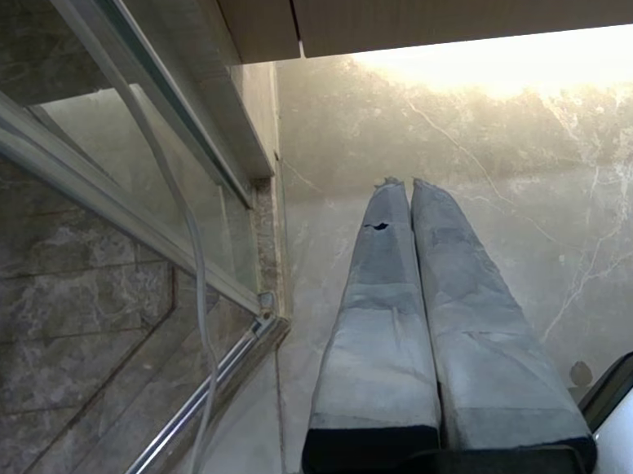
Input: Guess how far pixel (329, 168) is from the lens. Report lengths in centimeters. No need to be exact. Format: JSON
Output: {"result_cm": 62}
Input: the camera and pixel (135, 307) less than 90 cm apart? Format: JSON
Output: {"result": true}
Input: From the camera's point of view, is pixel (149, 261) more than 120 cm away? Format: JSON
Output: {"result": false}
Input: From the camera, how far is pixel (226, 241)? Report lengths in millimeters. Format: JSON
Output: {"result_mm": 468}
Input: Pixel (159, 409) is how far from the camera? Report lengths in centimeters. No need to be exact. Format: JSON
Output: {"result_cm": 53}
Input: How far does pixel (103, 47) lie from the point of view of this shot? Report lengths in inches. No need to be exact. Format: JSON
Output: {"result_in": 11}
